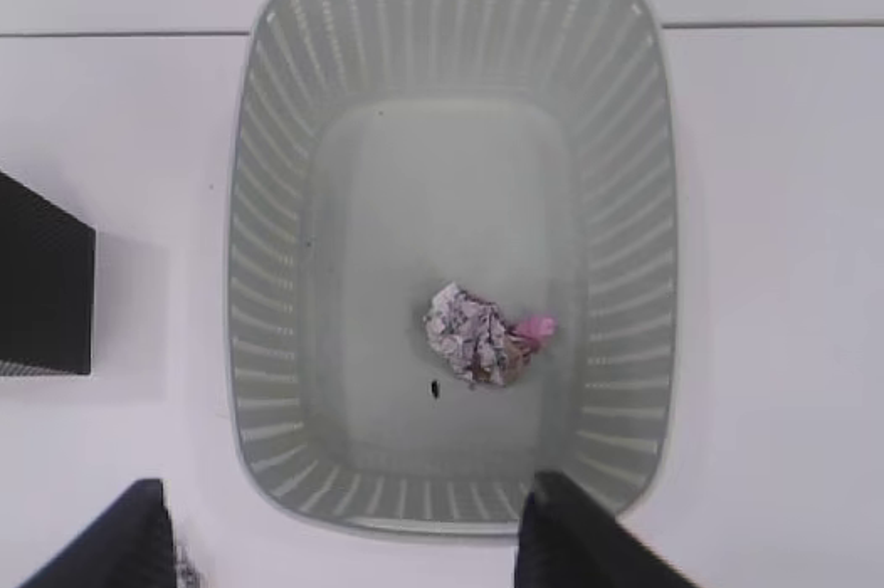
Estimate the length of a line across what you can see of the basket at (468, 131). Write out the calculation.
Real span ≈ 15.8 cm
Opposite edges: (229, 246), (674, 246)
Span in pixels = 674 − 229 = 445 px
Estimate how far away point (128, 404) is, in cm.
38.5
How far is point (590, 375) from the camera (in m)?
0.35
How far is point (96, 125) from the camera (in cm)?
40.3
